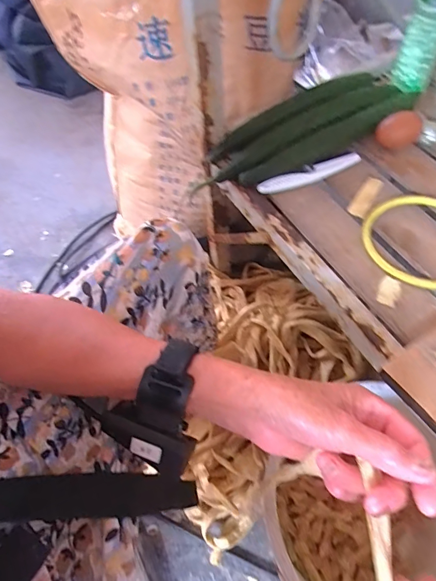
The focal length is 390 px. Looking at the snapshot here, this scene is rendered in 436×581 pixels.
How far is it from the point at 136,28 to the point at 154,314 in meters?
0.409

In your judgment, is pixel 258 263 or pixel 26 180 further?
pixel 26 180

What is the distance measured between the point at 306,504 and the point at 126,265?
1.510 feet

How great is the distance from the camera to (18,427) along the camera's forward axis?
0.306 m

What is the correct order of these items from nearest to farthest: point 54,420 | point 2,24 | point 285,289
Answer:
point 54,420 → point 285,289 → point 2,24

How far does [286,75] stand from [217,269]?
35.5 centimetres

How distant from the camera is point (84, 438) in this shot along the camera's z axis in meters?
0.326

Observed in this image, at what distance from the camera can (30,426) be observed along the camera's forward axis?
31.1cm

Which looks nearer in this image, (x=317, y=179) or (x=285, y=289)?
(x=317, y=179)

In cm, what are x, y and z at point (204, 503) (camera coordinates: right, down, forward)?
(-2.1, 33.2, 60.8)

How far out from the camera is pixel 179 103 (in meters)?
0.575

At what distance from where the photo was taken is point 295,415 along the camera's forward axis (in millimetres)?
247

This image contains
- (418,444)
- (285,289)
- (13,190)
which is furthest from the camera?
(13,190)

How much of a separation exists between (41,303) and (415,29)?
21.32 inches

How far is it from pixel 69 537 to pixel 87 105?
1139mm

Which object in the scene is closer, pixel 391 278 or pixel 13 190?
pixel 391 278

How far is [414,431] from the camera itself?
0.839 ft

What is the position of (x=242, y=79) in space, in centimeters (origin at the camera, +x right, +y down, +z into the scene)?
(3.5, -30.6, 56.6)

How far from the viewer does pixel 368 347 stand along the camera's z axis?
38.2cm

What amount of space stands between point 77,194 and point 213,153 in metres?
0.616

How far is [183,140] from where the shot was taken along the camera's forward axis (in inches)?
24.48

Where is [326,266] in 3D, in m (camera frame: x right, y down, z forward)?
(0.120, -0.026, 0.431)

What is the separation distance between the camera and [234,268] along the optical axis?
853mm
